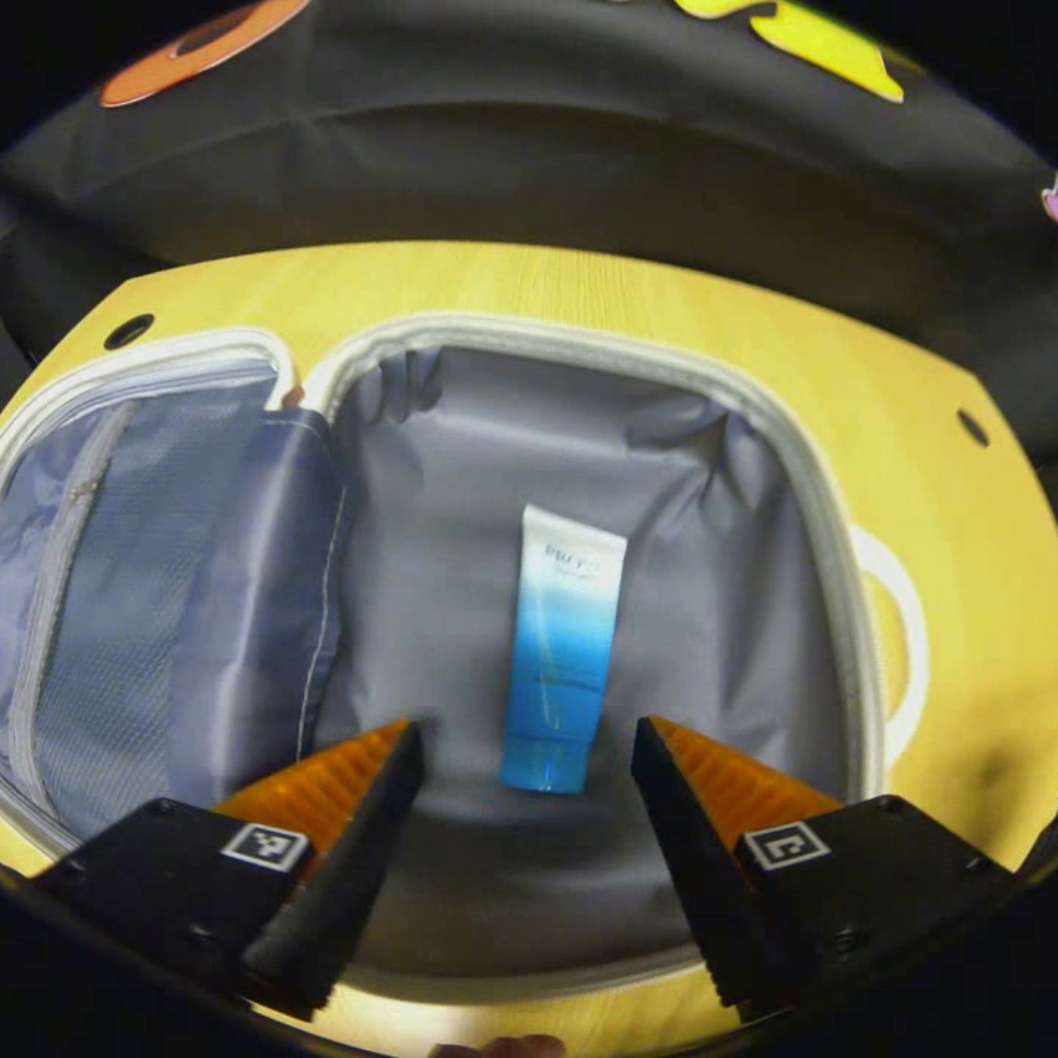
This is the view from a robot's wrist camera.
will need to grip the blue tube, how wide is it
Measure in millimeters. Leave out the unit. 35
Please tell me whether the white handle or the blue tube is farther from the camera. white handle
